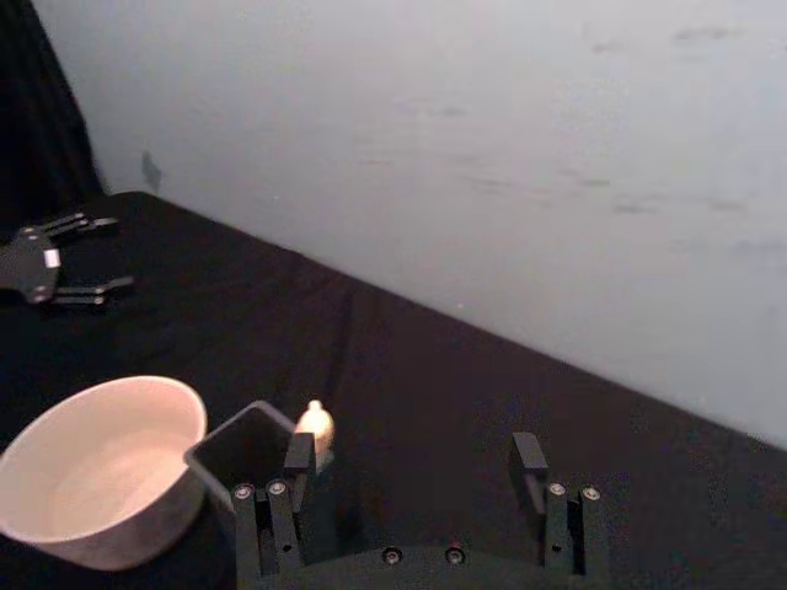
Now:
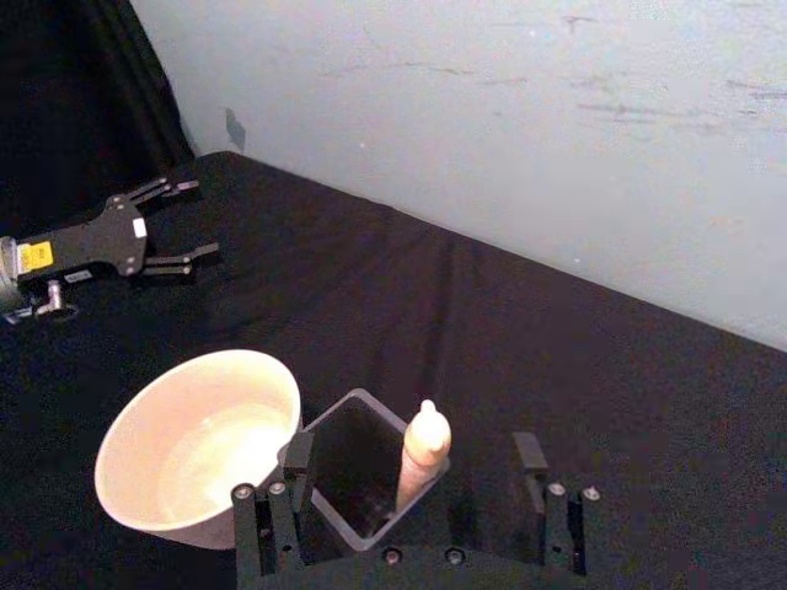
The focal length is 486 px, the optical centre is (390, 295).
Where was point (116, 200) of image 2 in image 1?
[27, 231]
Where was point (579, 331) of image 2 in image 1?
[459, 365]
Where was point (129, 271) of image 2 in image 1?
[38, 299]
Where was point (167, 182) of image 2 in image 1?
[84, 217]
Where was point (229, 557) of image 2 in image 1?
[123, 576]
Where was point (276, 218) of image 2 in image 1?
[188, 258]
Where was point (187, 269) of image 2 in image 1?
[99, 300]
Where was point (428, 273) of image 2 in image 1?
[331, 314]
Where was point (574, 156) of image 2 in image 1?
[455, 218]
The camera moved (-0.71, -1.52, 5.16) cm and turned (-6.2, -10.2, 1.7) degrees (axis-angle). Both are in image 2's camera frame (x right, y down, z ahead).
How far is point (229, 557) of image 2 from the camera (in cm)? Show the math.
Same point in image 1: (123, 576)
Lens distortion: small
Without the rotation = (123, 576) rotated by (6.2, 10.2, -1.7) degrees = (243, 498)
Parallax in y = 498 − 557 = -59 px
Pixels from centre = 498 − 295 = 203 px
Depth = (focal length × move down − pixels from centre × move ahead) / parallax = (486 × (-1.52) − 203 × 5.16) / (-59) = (-738.72 − 1047.48) / (-59) = -1786.2 / (-59) = 30.3 cm
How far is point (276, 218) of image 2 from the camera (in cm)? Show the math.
Same point in image 1: (188, 258)
Lens distortion: small
Without the rotation = (188, 258) rotated by (6.2, 10.2, -1.7) degrees = (280, 212)
Parallax in y = 212 − 218 = -6 px, too small to triangulate
Depth by eye ≈ 64.2 cm
